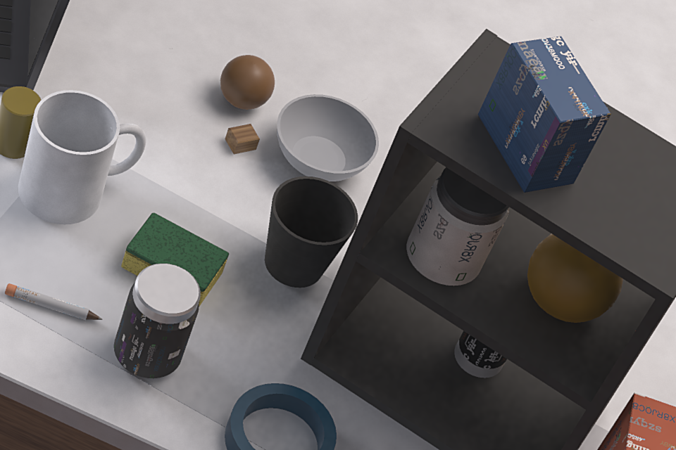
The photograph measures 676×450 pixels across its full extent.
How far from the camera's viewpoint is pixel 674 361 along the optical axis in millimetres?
2037

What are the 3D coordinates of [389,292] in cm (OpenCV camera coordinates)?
(5.0, 6.6, 198.0)

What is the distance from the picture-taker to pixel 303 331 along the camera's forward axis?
193.5cm

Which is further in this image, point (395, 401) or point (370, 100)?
point (370, 100)

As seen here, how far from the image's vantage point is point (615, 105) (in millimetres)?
2261

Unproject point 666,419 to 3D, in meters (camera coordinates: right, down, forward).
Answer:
(0.282, 0.167, 1.726)

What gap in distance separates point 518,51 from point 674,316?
0.542 m

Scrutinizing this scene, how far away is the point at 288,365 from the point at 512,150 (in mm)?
365

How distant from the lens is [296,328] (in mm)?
1936

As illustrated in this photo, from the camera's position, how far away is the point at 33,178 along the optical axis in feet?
6.266

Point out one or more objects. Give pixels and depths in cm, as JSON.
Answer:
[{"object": "box", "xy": [543, 113], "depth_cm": 161.2}, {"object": "mug", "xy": [68, 174], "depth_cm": 188.5}]

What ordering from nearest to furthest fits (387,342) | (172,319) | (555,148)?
1. (555,148)
2. (172,319)
3. (387,342)

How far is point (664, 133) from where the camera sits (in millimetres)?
2252

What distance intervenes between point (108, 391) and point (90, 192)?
0.669ft

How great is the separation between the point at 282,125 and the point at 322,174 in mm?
78

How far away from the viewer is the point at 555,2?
7.703 ft

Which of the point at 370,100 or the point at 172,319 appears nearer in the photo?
the point at 172,319

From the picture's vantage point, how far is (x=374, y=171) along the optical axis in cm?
209.6
